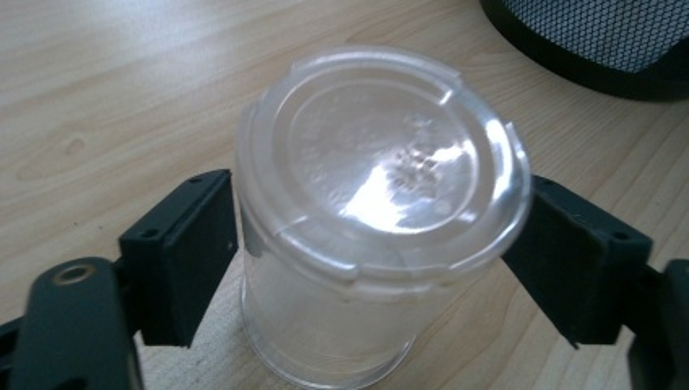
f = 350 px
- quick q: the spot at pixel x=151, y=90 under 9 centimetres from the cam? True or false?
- false
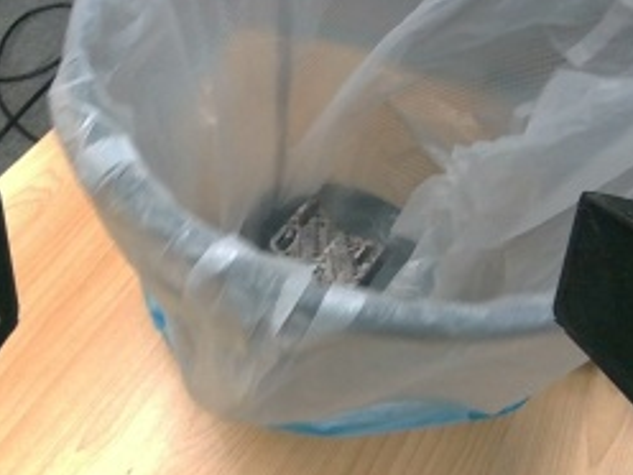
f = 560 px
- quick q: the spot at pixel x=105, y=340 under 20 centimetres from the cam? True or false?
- false
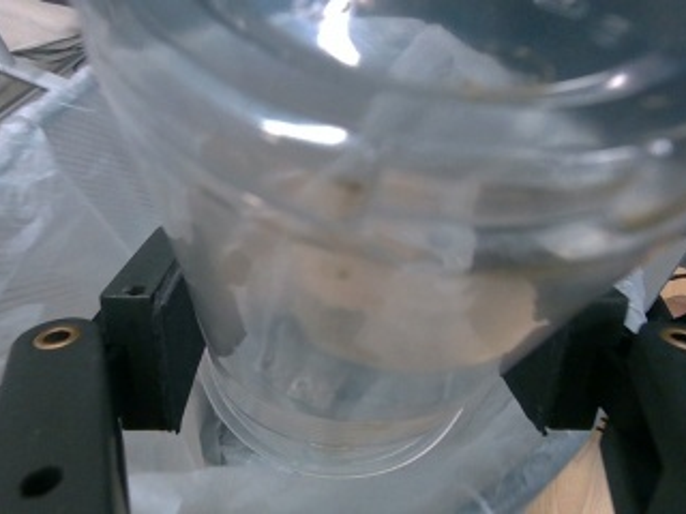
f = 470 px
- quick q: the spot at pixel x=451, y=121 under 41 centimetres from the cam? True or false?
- true
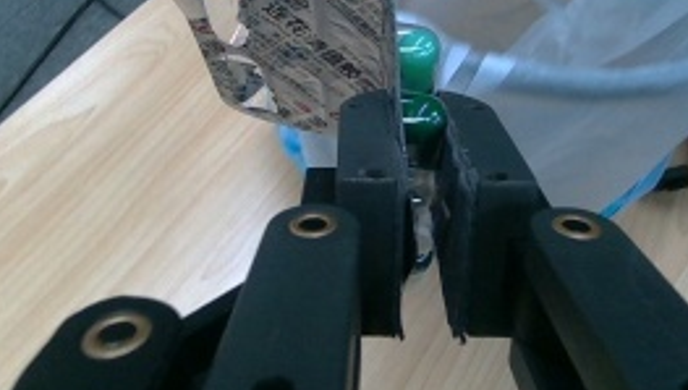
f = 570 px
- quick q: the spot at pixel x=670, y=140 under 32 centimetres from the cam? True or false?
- true
